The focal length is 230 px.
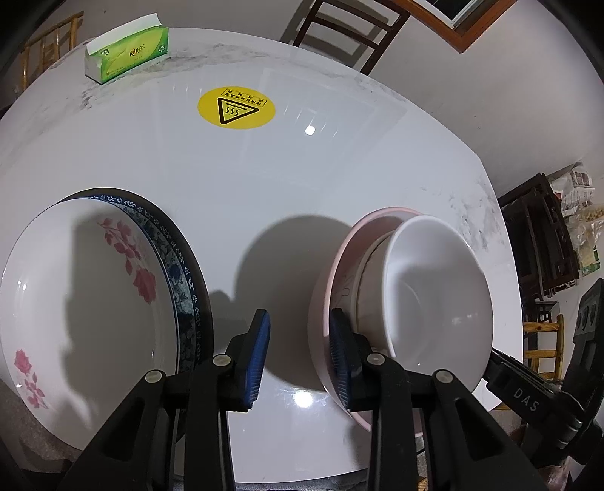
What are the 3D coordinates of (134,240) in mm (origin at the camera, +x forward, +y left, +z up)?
(120, 106, 10)

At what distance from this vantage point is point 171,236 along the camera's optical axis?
5.35 inches

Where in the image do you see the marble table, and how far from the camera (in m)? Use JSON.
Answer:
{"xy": [339, 181], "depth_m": 0.245}

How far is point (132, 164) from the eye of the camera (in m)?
0.17

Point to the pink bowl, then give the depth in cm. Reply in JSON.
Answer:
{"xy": [321, 321], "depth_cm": 10.8}

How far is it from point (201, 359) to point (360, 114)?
1.289 feet

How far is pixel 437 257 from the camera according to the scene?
15.3 centimetres

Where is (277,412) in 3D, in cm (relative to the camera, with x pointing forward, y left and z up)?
(14.8, 1.8, -11.8)

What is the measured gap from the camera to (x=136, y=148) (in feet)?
0.56

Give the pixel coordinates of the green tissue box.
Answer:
(128, 49)

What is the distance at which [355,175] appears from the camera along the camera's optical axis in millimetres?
259

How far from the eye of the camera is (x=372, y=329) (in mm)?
98

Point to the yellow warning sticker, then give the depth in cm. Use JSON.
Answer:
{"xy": [236, 107], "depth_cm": 23.2}

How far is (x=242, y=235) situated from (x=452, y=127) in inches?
59.22

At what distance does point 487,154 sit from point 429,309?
1.75 m

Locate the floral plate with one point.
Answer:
[79, 302]

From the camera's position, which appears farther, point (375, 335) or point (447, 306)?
point (447, 306)

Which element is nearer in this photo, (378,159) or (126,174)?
(126,174)

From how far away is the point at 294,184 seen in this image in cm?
22.1

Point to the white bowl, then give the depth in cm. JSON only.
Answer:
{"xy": [434, 302], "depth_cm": 16.5}

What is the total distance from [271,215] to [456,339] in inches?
7.36

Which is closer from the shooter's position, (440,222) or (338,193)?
(440,222)

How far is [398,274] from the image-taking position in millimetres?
169
